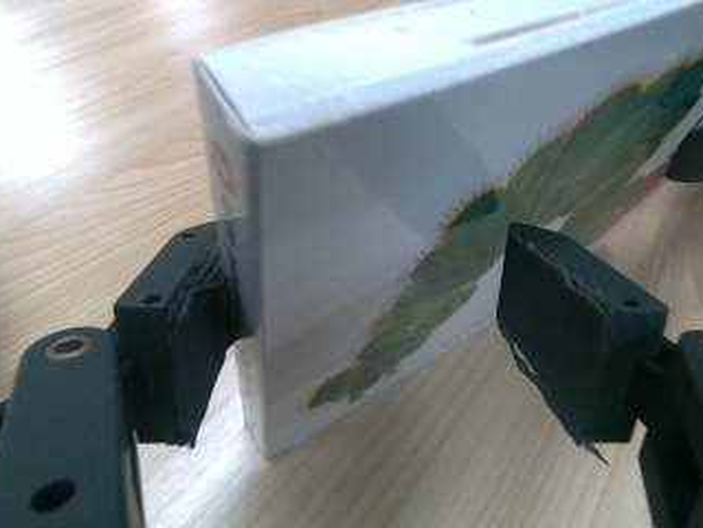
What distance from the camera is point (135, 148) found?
0.227m

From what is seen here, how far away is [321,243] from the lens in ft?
0.249

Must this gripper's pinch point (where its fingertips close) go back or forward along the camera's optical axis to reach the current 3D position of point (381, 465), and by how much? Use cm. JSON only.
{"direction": "forward", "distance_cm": 3.9}

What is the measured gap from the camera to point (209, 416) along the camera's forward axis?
0.155 m

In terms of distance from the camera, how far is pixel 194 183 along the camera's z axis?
0.715ft

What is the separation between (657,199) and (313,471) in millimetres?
222

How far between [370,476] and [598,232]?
0.413ft

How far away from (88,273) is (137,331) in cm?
13.0

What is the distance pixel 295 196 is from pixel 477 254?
0.058 m

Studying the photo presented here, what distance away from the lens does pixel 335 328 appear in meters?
0.091

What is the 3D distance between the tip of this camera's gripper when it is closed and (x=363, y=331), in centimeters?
0.9

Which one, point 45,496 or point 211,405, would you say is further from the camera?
point 211,405

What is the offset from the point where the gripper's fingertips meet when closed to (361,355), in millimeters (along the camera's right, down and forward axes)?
(-4, 17, 13)

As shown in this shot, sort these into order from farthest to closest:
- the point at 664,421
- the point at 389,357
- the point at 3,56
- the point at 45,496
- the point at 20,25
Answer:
the point at 20,25 → the point at 3,56 → the point at 389,357 → the point at 664,421 → the point at 45,496

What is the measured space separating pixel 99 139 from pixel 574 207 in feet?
0.694

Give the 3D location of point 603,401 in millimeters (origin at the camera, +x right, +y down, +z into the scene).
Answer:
(41, 22, 78)

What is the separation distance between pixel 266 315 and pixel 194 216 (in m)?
0.146

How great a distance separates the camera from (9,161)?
212 millimetres

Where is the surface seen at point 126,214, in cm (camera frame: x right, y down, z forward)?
(-9.7, -2.1, 20.2)

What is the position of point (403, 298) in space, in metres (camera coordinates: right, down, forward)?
(0.012, 0.008, 0.115)

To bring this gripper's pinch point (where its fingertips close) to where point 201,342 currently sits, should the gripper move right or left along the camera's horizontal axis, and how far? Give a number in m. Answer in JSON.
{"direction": "left", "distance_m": 0.032}

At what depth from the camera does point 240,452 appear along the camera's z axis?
0.149 meters

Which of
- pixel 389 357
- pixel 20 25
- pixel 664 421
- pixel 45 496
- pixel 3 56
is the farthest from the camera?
pixel 20 25

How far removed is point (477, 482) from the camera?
15.3 cm

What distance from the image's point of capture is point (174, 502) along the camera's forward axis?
0.138 metres

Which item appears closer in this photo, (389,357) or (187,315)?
(187,315)

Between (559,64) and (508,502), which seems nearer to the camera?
(559,64)
